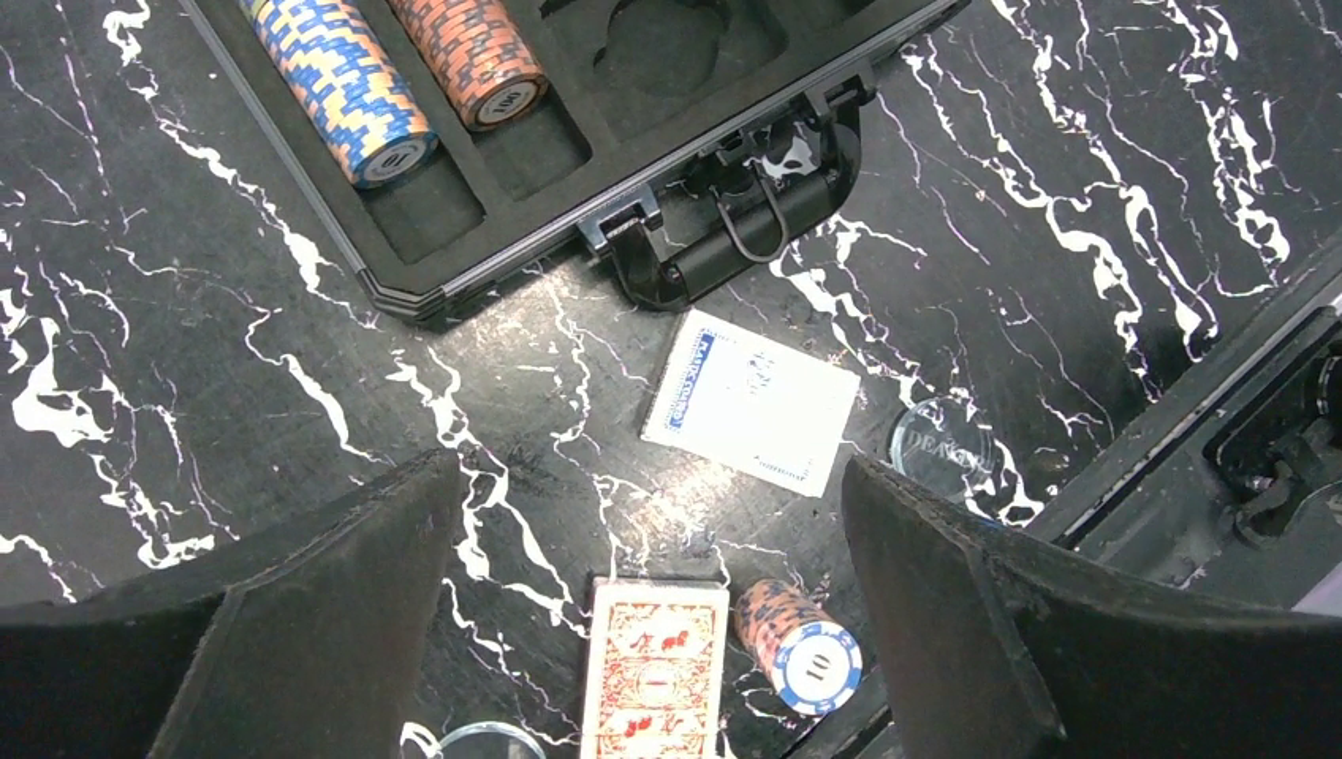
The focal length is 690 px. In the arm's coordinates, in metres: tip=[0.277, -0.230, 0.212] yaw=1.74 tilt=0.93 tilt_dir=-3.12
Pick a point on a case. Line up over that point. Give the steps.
Case: pixel (697, 83)
Where the gripper would land: (577, 434)
Error right in the image ~ 0.051 m
Error up in the image ~ 0.164 m
Image right, in the arm's axes = (cos(yaw), sin(yaw)) = (cos(1.74), sin(1.74)) = (-0.168, 0.986)
Image up, in the arm's axes = (-sin(yaw), cos(yaw)) = (-0.986, -0.168)
Move = error right * image right + error up * image up = 0.051 * (-0.168, 0.986) + 0.164 * (-0.986, -0.168) = (-0.170, 0.023) m
New position = tip + move = (0.277, -0.230) + (-0.170, 0.023) = (0.107, -0.207) m
Length of the move = sqrt((-0.170)**2 + 0.023**2) = 0.172 m
Lined up already (within 0.02 m)? 0.172 >= 0.02, so no
